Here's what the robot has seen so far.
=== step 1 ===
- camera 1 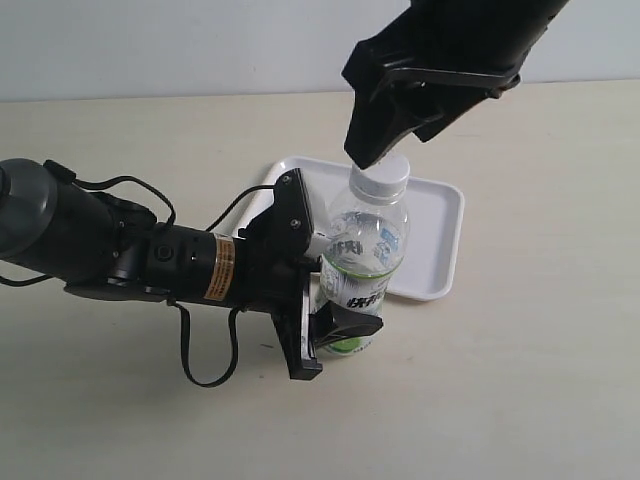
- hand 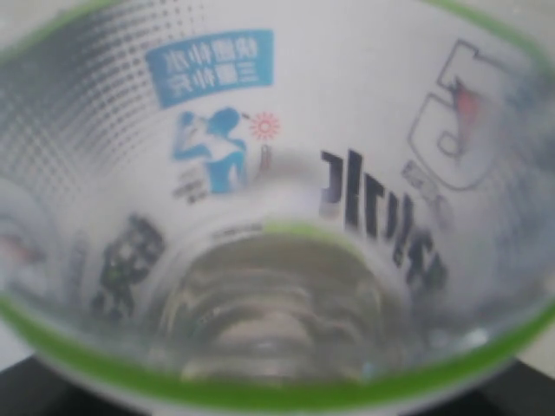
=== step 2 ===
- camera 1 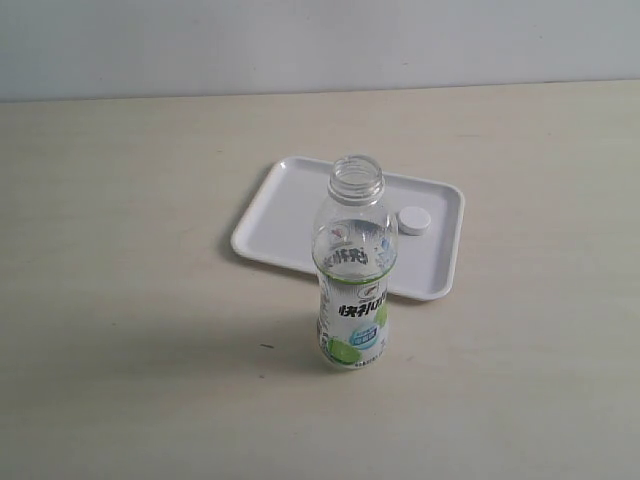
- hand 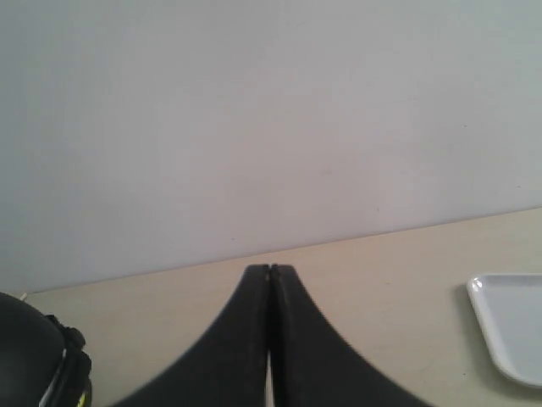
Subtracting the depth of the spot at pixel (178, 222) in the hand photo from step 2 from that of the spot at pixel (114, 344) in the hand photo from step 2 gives -140mm.
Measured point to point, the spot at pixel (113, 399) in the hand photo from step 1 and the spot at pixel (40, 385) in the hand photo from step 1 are 14mm apart.
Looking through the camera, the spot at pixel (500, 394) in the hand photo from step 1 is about 64mm away.
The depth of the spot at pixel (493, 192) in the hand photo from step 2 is 673mm.
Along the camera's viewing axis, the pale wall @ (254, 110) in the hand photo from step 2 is 597mm out.
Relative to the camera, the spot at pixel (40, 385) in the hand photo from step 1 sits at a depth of 65mm.
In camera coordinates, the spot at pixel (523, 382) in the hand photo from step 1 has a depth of 69mm.
